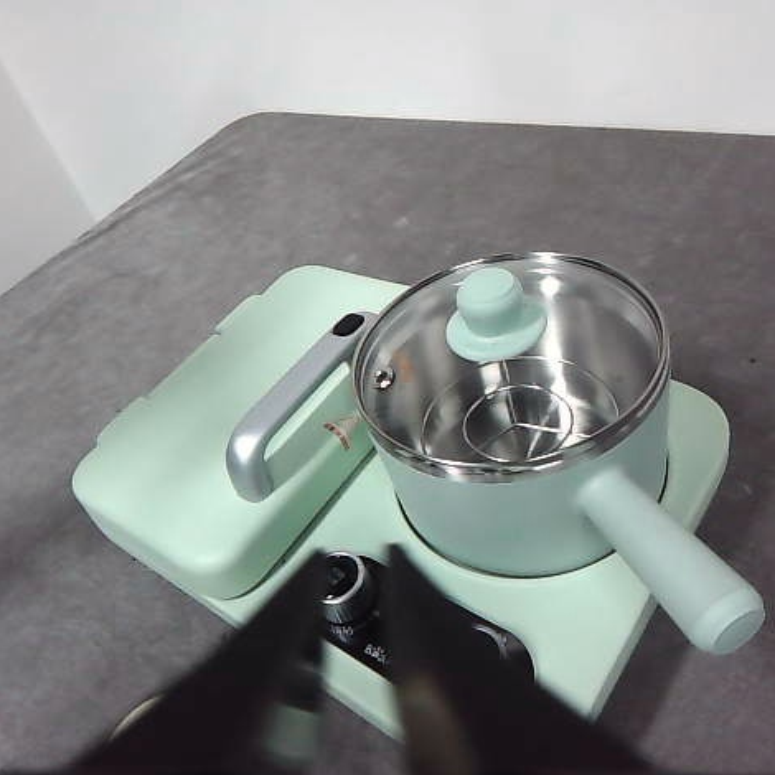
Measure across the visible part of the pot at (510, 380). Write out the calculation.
True span ≈ 17.2 cm
Edges: (483, 571), (585, 260)
Apparent span = sqrt((585 - 483)^2 + (571 - 260)^2) = 327 px
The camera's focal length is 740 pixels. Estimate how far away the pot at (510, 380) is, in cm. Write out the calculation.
Depth = focal length * true span / apparent span = 740 * 17.2 / 327 = 38.9 cm
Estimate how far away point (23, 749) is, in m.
0.461
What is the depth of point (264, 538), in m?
0.421
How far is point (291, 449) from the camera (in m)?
0.438
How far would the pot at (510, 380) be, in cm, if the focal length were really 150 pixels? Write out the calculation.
Depth = focal length * true span / apparent span = 150 * 17.2 / 327 = 7.9 cm
